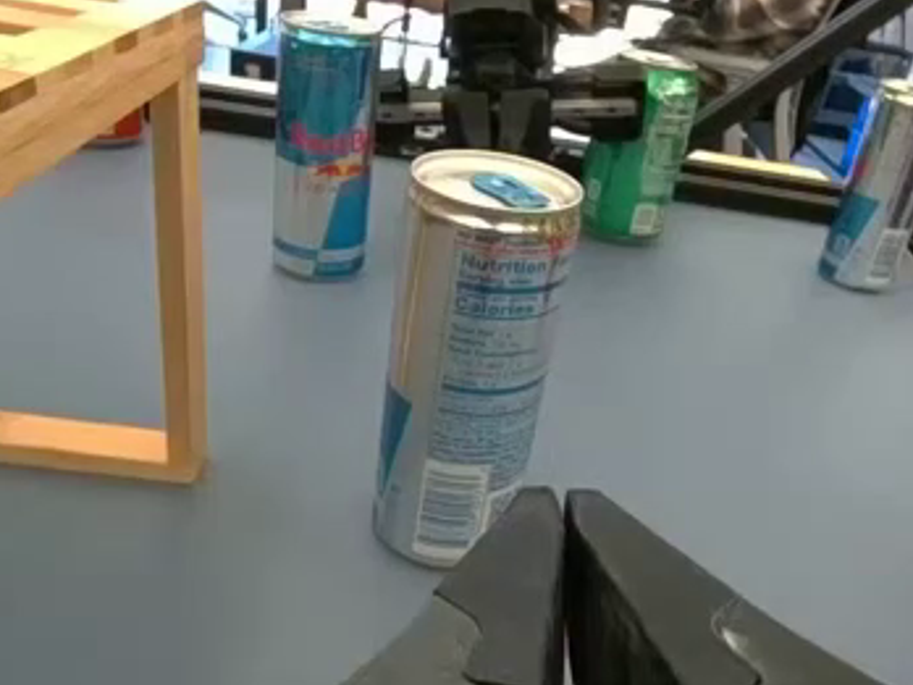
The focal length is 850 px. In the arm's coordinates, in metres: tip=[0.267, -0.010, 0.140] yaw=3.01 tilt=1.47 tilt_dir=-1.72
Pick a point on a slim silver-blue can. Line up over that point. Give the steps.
Slim silver-blue can: pixel (476, 350)
Going straight down, the gripper lands: below the picture
Error right in the picture: about -0.007 m
Error up in the picture: about 0.150 m
Picture right, in the arm's axes = (cos(yaw), sin(yaw)) = (cos(3.01), sin(3.01)) = (-0.991, 0.131)
Picture up, in the arm's axes = (-sin(yaw), cos(yaw)) = (-0.131, -0.991)
Move = error right * picture right + error up * picture up = -0.007 * (-0.991, 0.131) + 0.150 * (-0.131, -0.991) = (-0.013, -0.150) m
New position = tip + move = (0.267, -0.010) + (-0.013, -0.150) = (0.254, -0.160) m
Length of the move = sqrt((-0.013)^2 + (-0.150)^2) = 0.151 m
Lined up already (within 0.02 m)? 0.151 >= 0.02, so no
